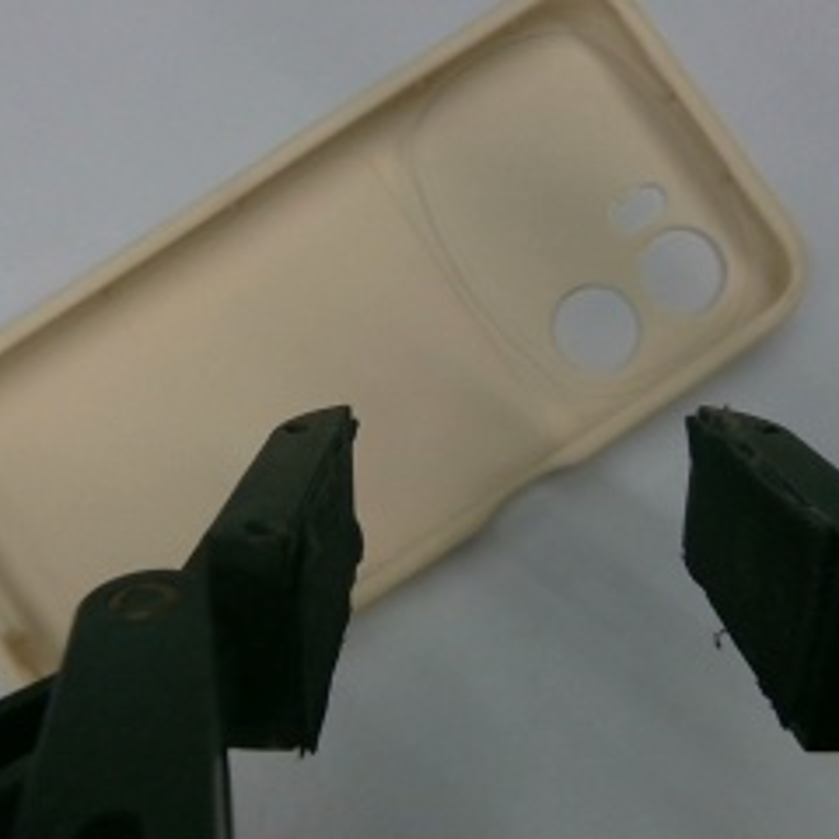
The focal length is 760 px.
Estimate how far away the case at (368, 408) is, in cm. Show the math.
True size ~ 8.3 cm
Opposite edges: (223, 186), (455, 540)
Size in pixels = sqrt((455 - 223)**2 + (540 - 186)**2) = 423 px
Depth = focal length * true size / size in pixels = 760 * 8.3 / 423 = 14.9 cm
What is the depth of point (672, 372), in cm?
15.2
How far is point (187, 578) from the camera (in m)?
0.07
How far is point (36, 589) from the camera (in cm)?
14.9
